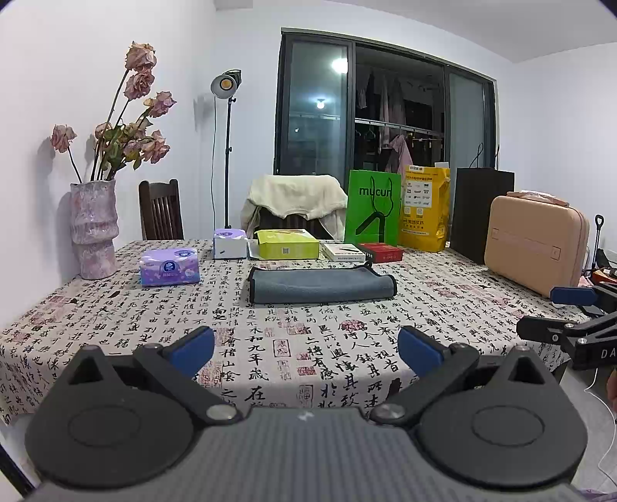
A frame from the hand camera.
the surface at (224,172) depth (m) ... 1.975
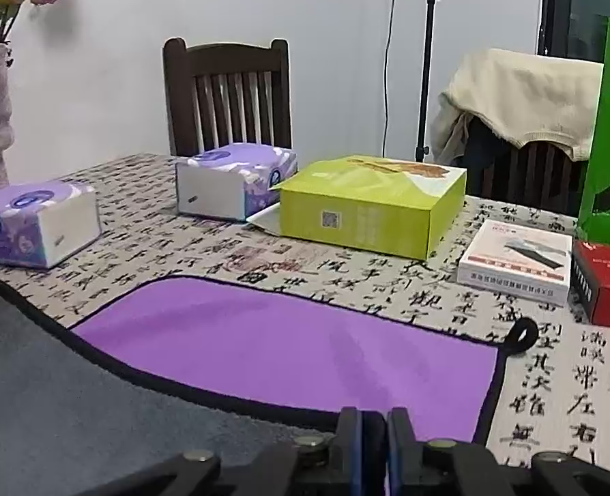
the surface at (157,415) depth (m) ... 0.183
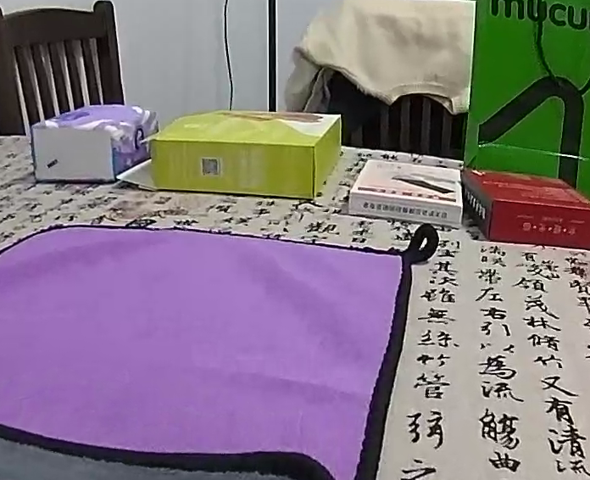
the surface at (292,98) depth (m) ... 1.508
